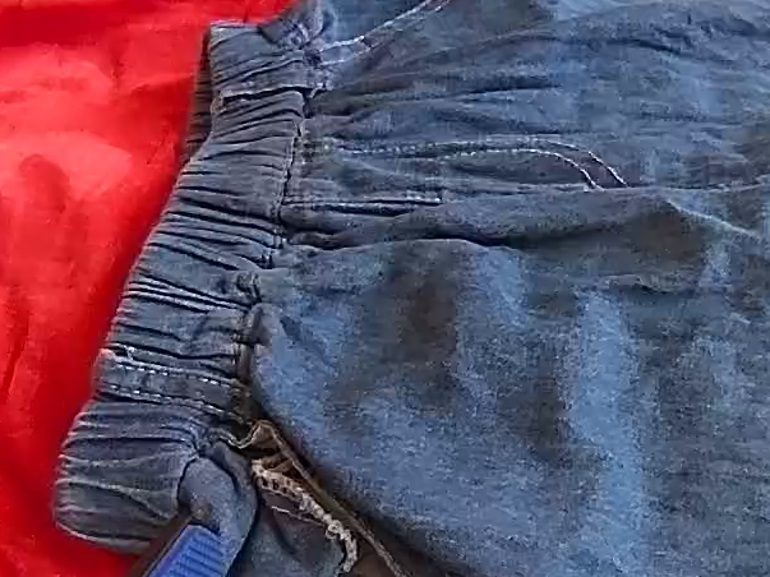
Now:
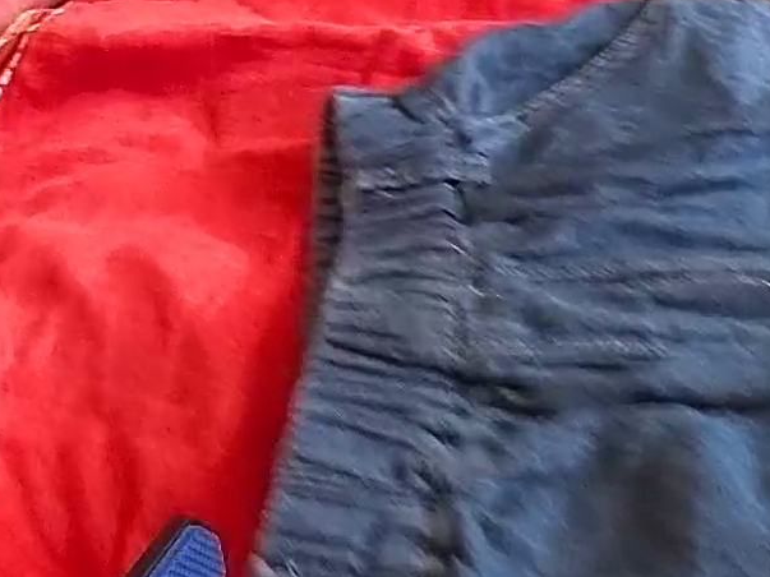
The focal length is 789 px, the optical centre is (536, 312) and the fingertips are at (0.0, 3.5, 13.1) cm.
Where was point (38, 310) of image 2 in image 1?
out of view
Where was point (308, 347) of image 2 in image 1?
[165, 207]
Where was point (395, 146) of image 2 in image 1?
[255, 64]
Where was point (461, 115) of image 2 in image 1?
[313, 39]
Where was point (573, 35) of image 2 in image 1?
out of view
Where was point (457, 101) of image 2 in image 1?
[311, 28]
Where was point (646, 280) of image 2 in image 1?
[449, 153]
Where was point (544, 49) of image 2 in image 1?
out of view
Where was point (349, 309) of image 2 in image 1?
[198, 174]
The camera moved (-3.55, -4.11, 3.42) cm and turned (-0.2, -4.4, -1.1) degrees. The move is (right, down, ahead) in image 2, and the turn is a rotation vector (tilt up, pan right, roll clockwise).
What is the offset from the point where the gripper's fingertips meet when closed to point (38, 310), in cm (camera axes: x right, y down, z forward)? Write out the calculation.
Match in image 1: out of view, so can't triangulate
Depth by eye ≈ 20.5 cm
Right of the camera ≈ -15.1 cm
Down from the camera ≈ 0.0 cm
Offset = (right, down, depth) − fingertips = (-15.1, 0.0, 20.5) − (0.0, 3.5, 13.1) = (-15.1, -3.5, 7.4) cm
Would closing now pinch that exact spot? no
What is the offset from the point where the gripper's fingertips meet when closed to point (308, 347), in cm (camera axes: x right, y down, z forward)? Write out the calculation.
Match in image 1: (165, 207)
Lens distortion: too large to triangulate
Depth by eye ≈ 18.5 cm
Right of the camera ≈ -5.5 cm
Down from the camera ≈ 0.9 cm
Offset = (right, down, depth) − fingertips = (-5.5, 0.9, 18.5) − (0.0, 3.5, 13.1) = (-5.5, -2.6, 5.4) cm
Would closing now pinch that exact spot? no
